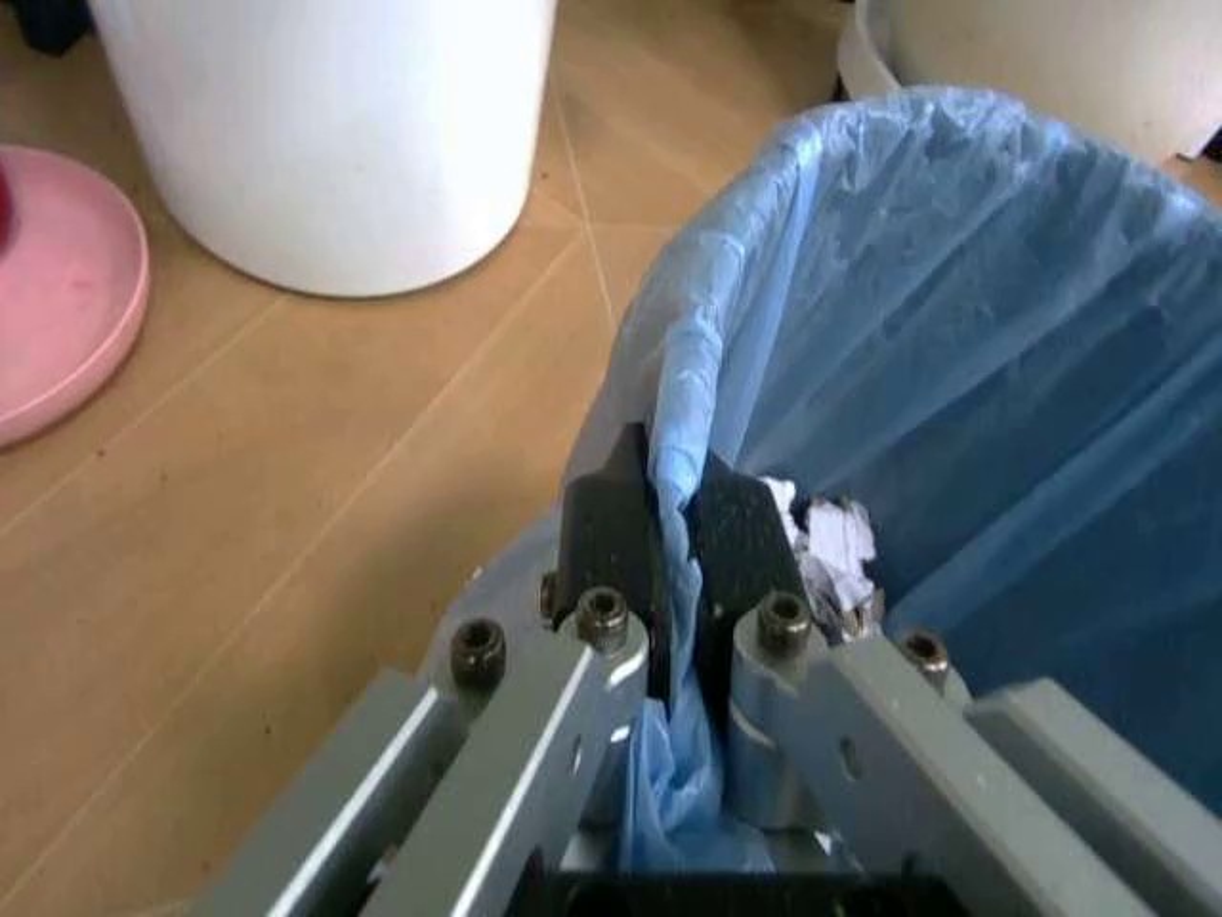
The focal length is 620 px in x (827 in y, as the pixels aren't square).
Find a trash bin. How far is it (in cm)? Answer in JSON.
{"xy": [340, 144], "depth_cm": 42.0}
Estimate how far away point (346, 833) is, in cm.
6.7
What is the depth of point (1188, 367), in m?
0.18
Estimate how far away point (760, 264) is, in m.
0.15
